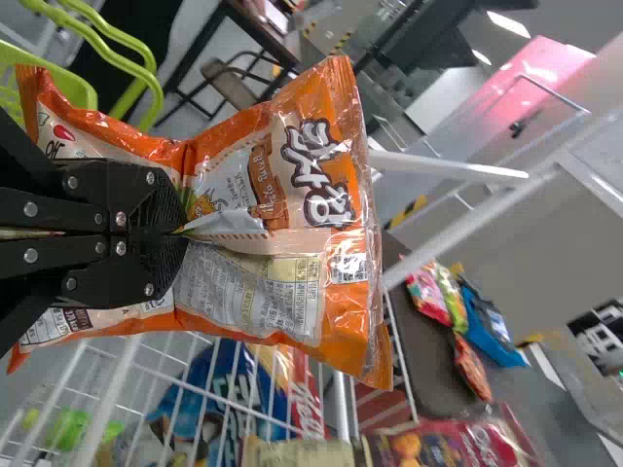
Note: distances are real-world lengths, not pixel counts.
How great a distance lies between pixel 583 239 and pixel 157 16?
1.986 meters

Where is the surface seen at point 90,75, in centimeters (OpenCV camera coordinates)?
(-89.1, -61.7, 149.9)

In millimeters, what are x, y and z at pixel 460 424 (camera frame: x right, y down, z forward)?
(119, 159, 312)

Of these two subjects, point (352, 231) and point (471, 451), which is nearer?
point (352, 231)

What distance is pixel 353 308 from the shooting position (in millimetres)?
139

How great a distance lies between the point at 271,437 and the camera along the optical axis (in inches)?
14.83

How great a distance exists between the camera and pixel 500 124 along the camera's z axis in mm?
1947

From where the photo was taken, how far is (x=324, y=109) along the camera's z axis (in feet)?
0.477

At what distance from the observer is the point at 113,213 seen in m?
0.123

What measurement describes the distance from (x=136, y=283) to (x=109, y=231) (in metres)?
0.022

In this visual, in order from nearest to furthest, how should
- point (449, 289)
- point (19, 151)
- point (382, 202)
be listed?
1. point (19, 151)
2. point (449, 289)
3. point (382, 202)

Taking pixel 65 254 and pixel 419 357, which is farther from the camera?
pixel 419 357

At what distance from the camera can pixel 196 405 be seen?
0.430m

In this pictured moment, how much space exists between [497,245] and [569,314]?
576 mm

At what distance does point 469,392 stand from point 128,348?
41.71 inches

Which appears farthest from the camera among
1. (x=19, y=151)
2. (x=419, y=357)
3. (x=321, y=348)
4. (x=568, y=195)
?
(x=568, y=195)

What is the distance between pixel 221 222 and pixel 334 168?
0.156 feet

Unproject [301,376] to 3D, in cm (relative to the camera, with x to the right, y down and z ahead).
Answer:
(-1.7, 17.1, 45.0)

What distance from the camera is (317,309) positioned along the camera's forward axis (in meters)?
0.137

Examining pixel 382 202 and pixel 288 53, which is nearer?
pixel 288 53

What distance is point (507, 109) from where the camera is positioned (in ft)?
6.458

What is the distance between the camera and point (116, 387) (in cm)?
28.8

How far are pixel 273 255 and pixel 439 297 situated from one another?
1232 mm
